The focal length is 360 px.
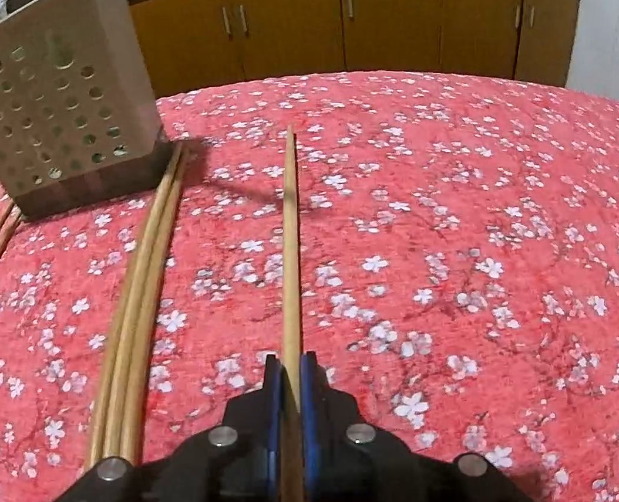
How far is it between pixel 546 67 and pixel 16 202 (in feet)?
6.314

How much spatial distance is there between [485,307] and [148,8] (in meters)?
1.347

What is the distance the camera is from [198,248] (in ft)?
0.573

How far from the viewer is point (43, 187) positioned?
0.197m

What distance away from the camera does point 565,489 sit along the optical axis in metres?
0.082

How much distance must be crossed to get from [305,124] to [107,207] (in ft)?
0.495

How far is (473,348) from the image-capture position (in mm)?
127

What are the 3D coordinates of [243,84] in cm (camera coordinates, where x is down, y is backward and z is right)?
(-16.3, -32.1, -6.2)

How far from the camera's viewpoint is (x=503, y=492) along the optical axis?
2.03 inches

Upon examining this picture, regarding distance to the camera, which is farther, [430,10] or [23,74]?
[430,10]

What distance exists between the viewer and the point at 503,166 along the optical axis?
8.32 inches

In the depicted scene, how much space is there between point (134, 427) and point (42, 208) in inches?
7.45

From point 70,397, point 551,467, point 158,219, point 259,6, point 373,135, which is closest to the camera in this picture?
point 551,467

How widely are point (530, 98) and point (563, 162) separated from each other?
0.421 feet

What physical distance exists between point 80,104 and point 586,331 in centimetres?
28.5

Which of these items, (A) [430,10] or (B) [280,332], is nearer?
(B) [280,332]

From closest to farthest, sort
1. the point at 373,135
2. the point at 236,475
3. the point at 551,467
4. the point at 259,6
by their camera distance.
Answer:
the point at 236,475
the point at 551,467
the point at 373,135
the point at 259,6

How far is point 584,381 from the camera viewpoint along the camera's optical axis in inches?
4.30

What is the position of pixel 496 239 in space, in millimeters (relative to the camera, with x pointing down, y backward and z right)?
(-7, -166, 95)

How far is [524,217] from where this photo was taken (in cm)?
17.6

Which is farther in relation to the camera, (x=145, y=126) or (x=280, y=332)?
(x=145, y=126)

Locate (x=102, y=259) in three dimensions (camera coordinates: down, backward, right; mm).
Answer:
(3, -175, -113)

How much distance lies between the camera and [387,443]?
69 millimetres
